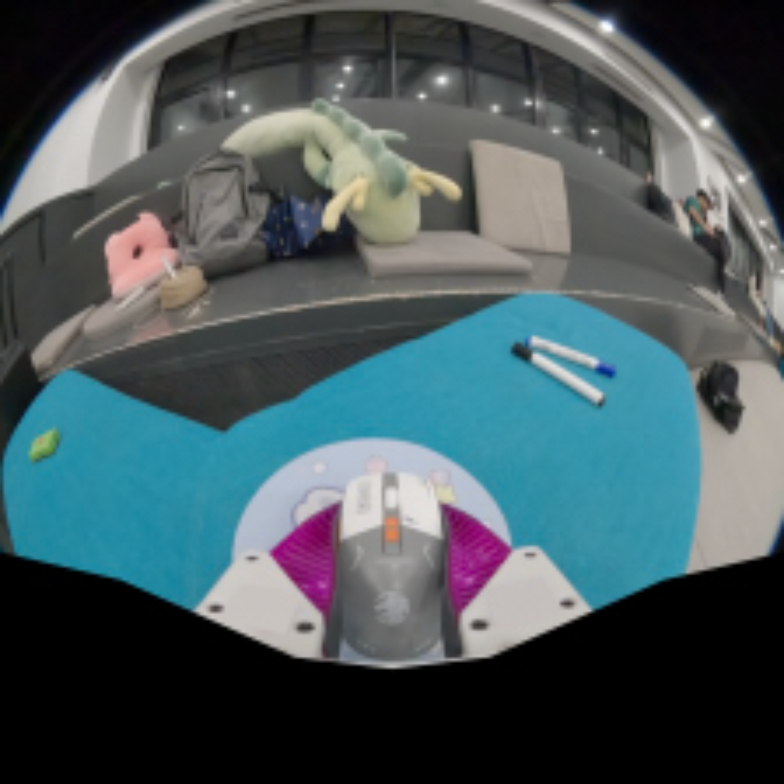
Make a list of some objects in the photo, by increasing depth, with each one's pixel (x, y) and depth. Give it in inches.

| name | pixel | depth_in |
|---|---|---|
| whiteboard marker | [519, 351] | 15.1 |
| green dragon plush toy | [379, 190] | 26.5 |
| gray backpack | [225, 204] | 28.0 |
| gray seat cushion | [428, 253] | 29.4 |
| dark blue bag | [292, 225] | 31.8 |
| gray seat cushion | [523, 204] | 38.3 |

